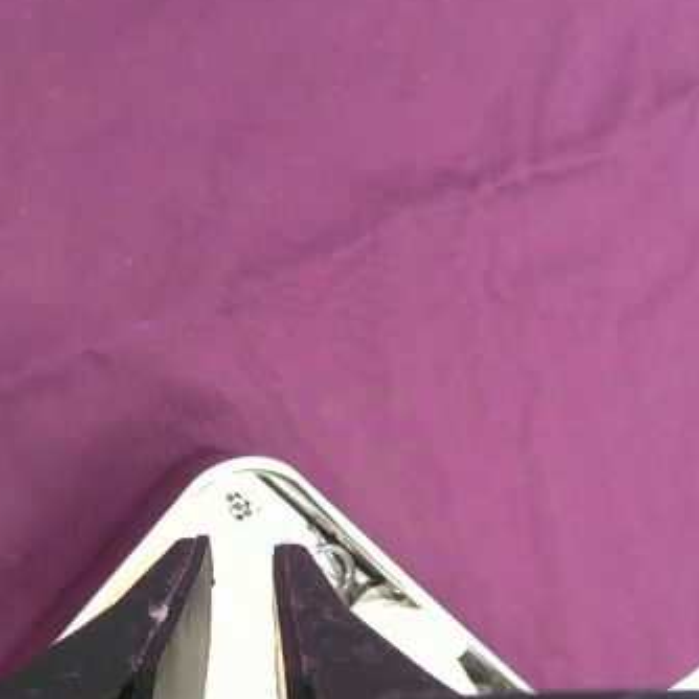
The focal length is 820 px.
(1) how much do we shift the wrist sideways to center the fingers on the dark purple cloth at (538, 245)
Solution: Right 4.9 in.
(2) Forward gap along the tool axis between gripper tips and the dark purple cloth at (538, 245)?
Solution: 8.7 in.
